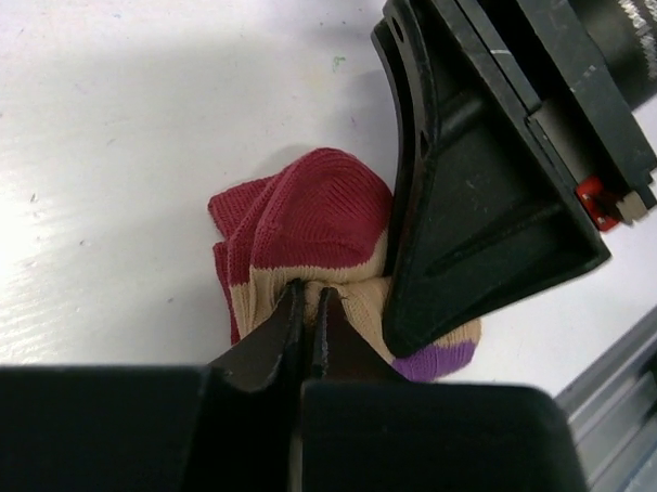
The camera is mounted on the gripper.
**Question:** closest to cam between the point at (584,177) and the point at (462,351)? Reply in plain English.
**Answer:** Weighing the point at (584,177) against the point at (462,351) for camera distance, the nearer is the point at (584,177).

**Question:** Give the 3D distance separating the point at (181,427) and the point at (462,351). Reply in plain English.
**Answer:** A straight line from the point at (181,427) to the point at (462,351) would be 150 millimetres long.

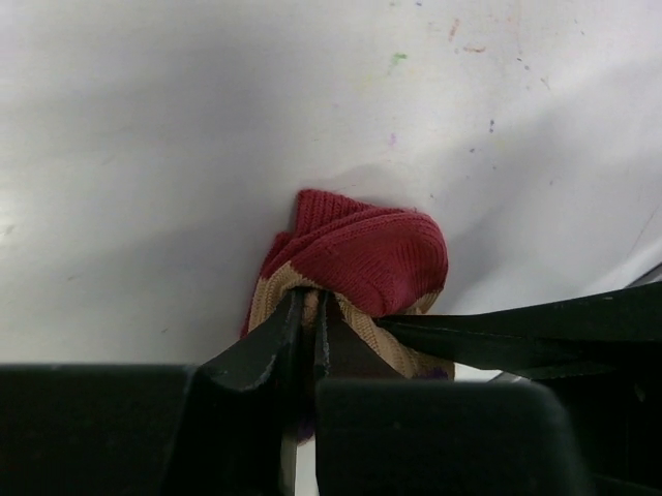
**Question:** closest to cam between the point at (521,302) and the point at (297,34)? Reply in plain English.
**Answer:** Weighing the point at (521,302) against the point at (297,34) for camera distance, the nearer is the point at (297,34).

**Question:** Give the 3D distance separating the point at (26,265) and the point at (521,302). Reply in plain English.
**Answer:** A straight line from the point at (26,265) to the point at (521,302) would be 273 millimetres long.

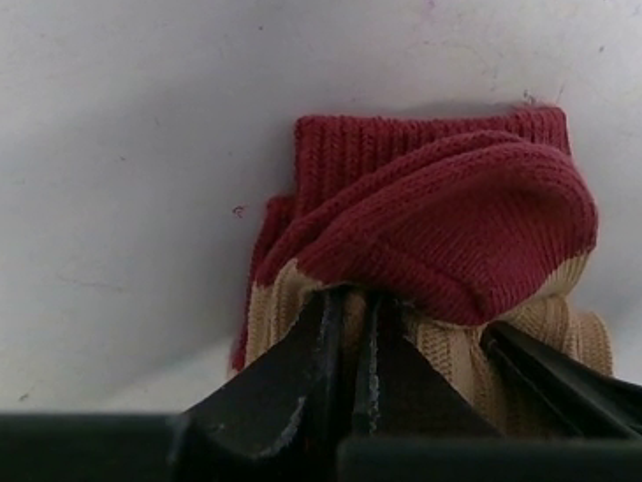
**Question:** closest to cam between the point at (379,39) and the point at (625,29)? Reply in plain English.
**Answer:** Weighing the point at (379,39) against the point at (625,29) for camera distance, the nearer is the point at (379,39).

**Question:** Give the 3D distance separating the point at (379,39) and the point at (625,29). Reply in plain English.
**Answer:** A straight line from the point at (379,39) to the point at (625,29) would be 72 millimetres long.

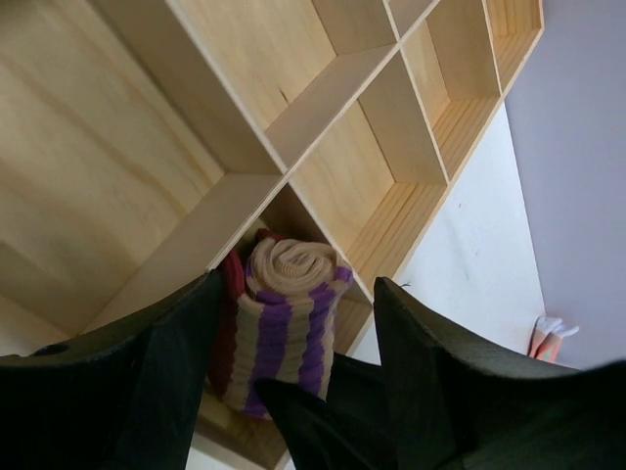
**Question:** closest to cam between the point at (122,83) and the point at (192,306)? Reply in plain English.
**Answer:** Weighing the point at (122,83) against the point at (192,306) for camera distance, the nearer is the point at (192,306).

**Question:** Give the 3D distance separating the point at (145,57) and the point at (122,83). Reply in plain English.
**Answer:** A straight line from the point at (145,57) to the point at (122,83) would be 15 millimetres long.

